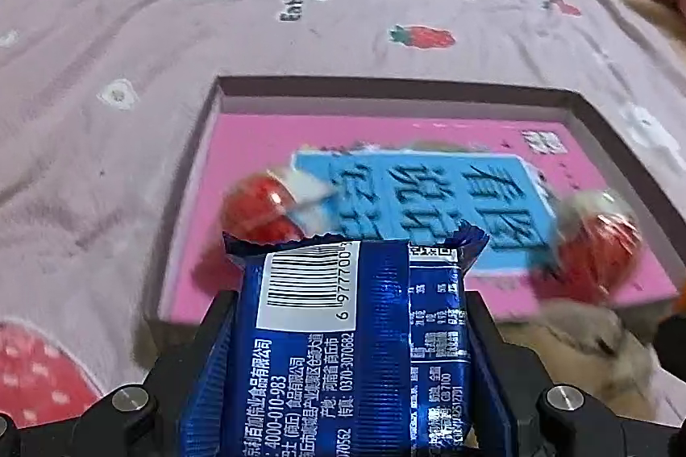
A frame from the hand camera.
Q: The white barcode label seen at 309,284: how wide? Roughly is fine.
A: 2 cm
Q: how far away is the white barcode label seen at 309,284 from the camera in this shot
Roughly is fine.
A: 11 cm
